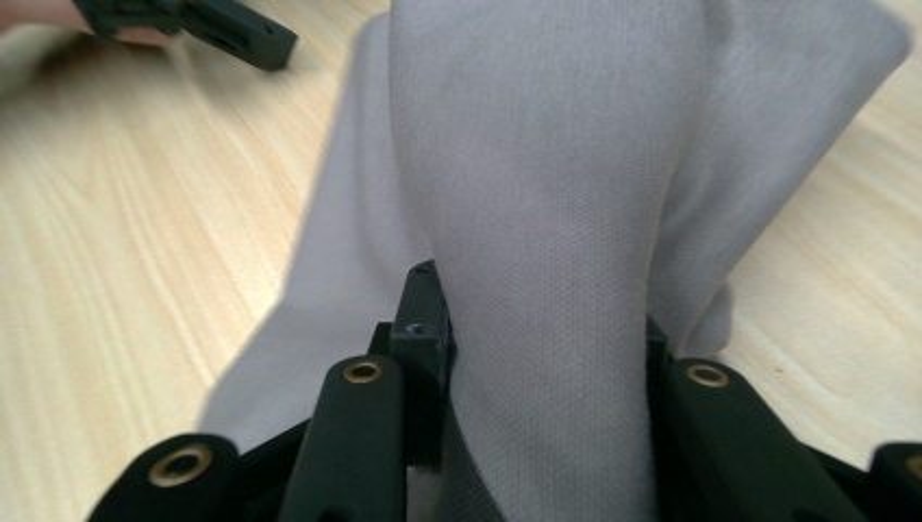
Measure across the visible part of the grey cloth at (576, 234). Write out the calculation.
Actual span ≈ 15.5 cm
Edge pixels: (333, 134), (730, 297)
Apparent span = √((730 − 333)² + (297 − 134)²) = 429 px
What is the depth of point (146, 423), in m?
0.161
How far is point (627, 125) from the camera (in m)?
0.077
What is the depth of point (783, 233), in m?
0.146
